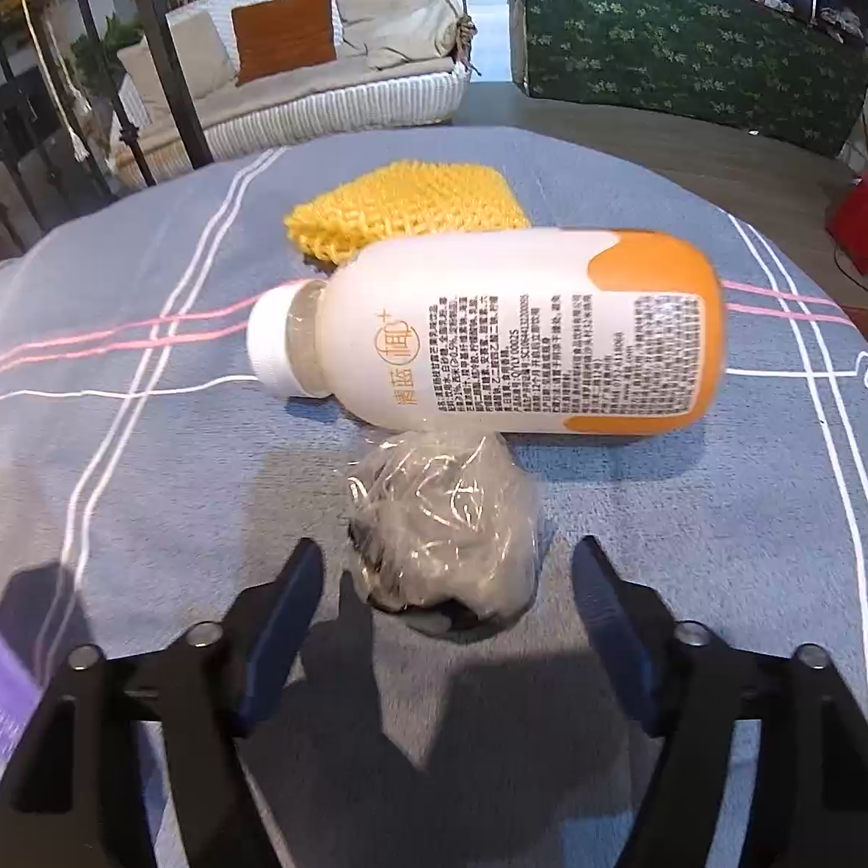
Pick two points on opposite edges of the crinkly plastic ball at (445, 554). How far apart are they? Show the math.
True span ~ 5.8 cm
Endpoints: (444, 639), (447, 433)
Apparent span = sqrt((447 - 444)**2 + (639 - 433)**2) = 206 px
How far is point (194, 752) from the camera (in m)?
0.046
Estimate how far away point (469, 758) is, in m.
0.099
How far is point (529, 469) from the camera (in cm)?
14.5
